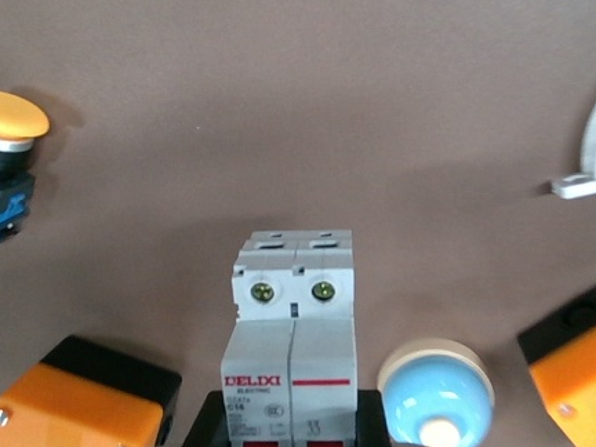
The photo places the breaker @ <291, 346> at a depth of 0.145 meters.
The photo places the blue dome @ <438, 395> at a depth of 0.264 meters.
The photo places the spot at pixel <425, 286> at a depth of 0.284 meters.
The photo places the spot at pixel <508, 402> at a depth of 0.297 meters.
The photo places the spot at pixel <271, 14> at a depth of 0.254 meters.
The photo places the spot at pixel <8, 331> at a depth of 0.338 meters.
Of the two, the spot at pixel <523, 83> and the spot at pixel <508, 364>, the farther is the spot at pixel <508, 364>.
